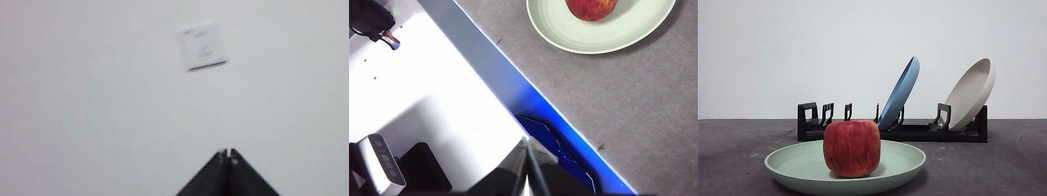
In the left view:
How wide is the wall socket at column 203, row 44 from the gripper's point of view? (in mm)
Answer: ~98 mm
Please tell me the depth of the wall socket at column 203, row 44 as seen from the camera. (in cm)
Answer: ~85.8 cm
